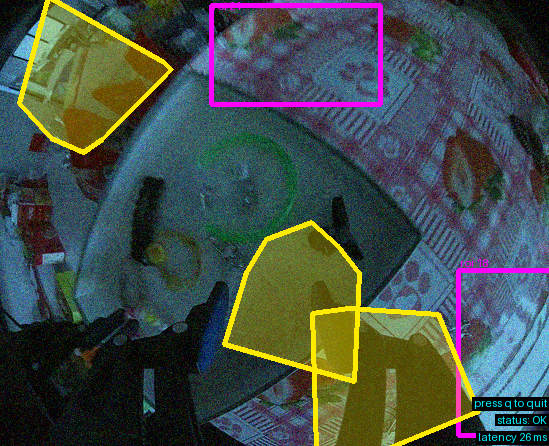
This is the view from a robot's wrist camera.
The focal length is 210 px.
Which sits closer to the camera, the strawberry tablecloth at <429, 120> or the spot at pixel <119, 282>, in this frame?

The strawberry tablecloth at <429, 120>

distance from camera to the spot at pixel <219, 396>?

6.4 inches

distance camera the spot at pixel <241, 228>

5.9 inches

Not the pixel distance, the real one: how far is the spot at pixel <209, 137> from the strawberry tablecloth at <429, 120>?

7.4 inches

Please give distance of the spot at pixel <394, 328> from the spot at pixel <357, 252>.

2.9 inches

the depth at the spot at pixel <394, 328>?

5.2 inches

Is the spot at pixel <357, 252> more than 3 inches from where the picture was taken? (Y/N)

Y

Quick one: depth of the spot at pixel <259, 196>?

5.8 inches

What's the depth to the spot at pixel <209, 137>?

6.1 inches

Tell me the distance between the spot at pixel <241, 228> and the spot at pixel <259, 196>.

1.0 inches

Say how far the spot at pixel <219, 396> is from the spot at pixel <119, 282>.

6.3 inches

